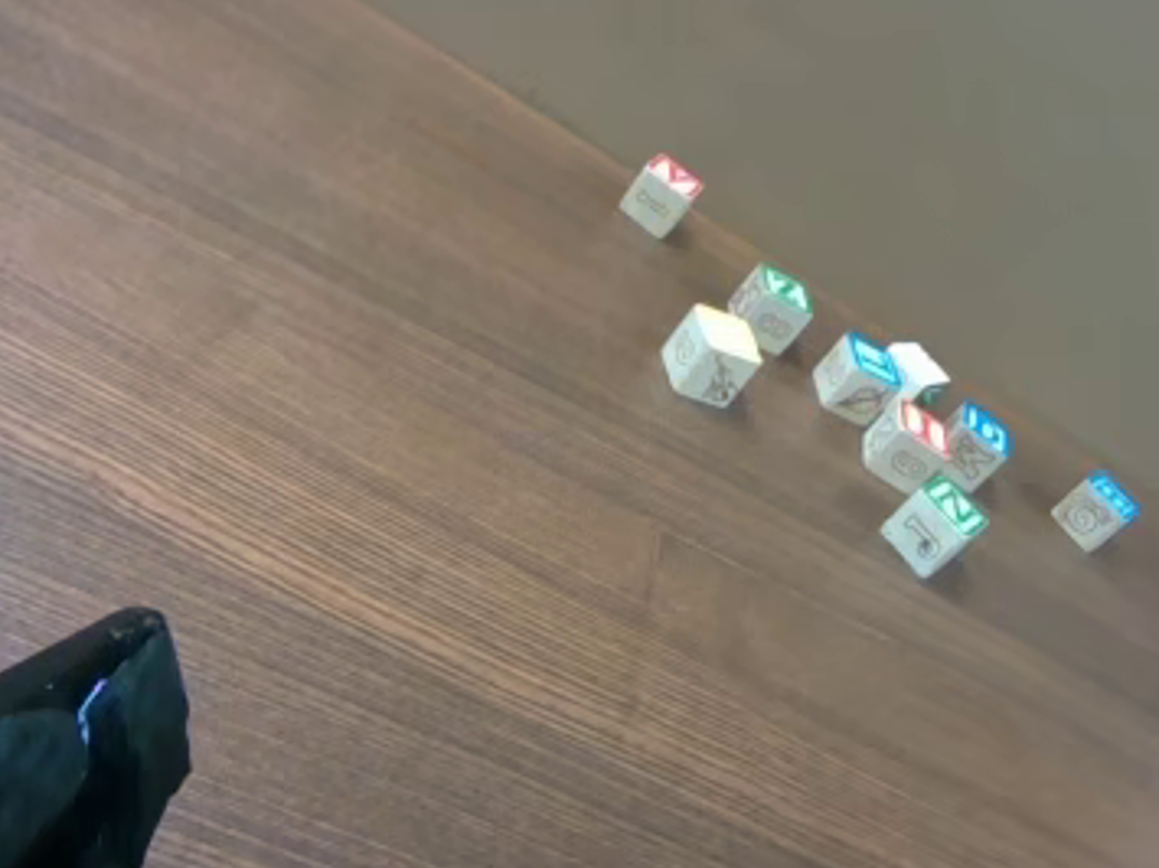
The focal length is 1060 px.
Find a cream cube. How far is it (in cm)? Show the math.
Position in the image: (909, 438)
Edges: (881, 479), (932, 419)
Size in pixels = √((932 − 881)² + (479 − 419)²) = 79 px
Actual size ≈ 3.8 cm
Distance from the camera = focal length × actual size ÷ size in pixels = 1060 × 3.8 ÷ 79 = 51.0 cm
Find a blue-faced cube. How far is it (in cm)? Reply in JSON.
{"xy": [857, 383], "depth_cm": 53.0}
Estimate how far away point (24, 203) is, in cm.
32.9
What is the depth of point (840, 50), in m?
0.59
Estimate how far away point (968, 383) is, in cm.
67.3
